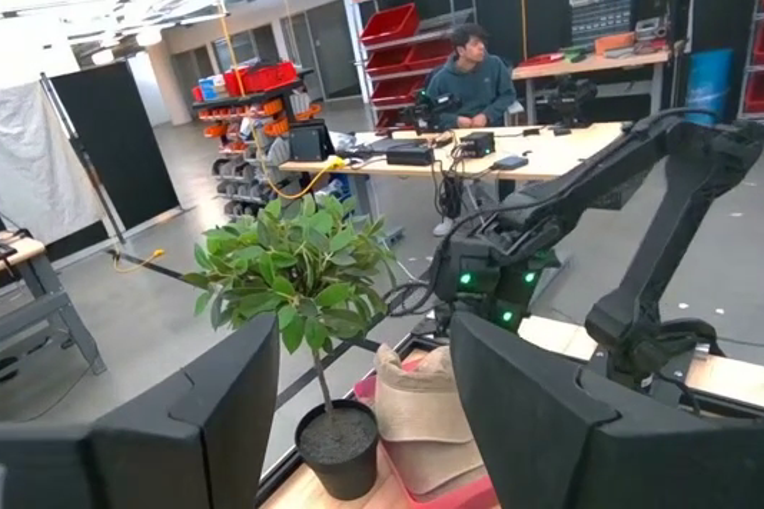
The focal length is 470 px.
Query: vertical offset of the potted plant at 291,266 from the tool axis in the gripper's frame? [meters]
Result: 0.129 m down.
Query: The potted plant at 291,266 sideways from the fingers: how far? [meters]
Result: 0.049 m to the left.
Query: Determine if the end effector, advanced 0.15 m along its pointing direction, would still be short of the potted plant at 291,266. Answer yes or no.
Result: Yes
